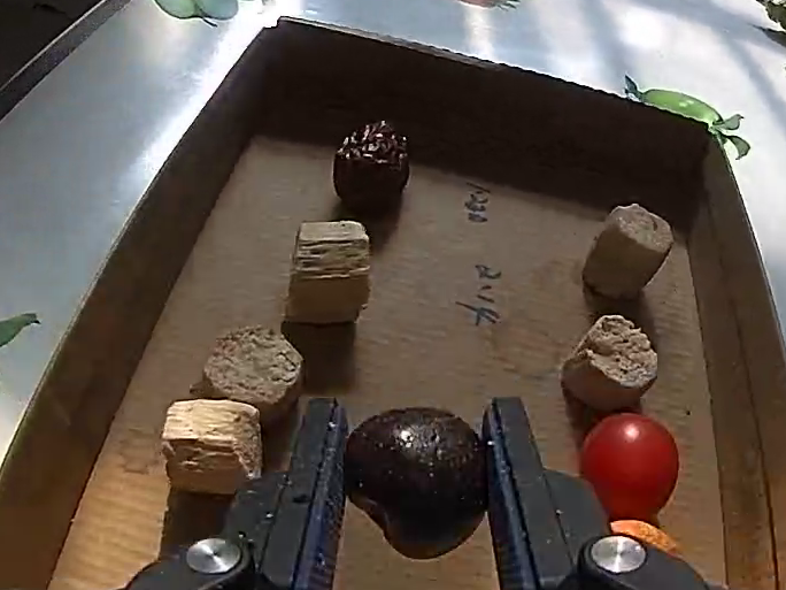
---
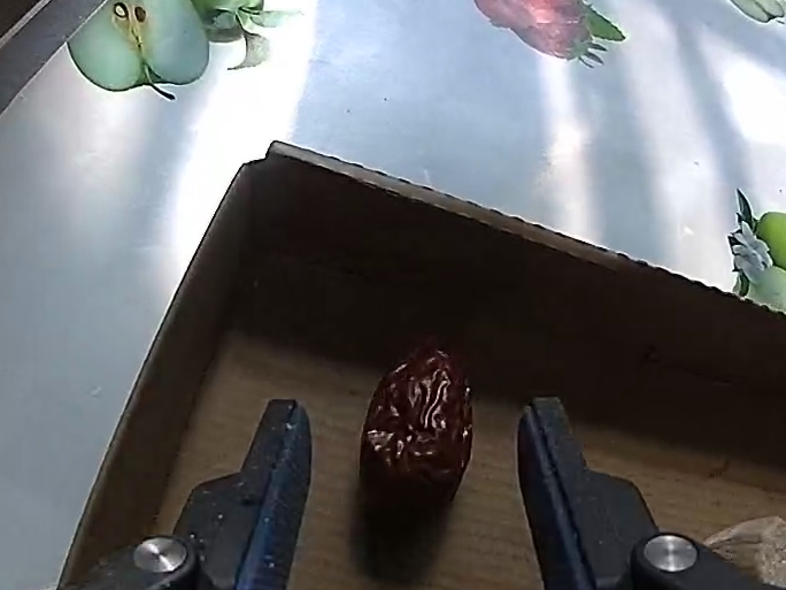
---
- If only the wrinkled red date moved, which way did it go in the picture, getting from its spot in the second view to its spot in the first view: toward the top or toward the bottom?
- Toward the top
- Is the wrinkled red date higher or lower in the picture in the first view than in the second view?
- Higher
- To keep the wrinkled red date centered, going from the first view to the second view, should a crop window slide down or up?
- Down
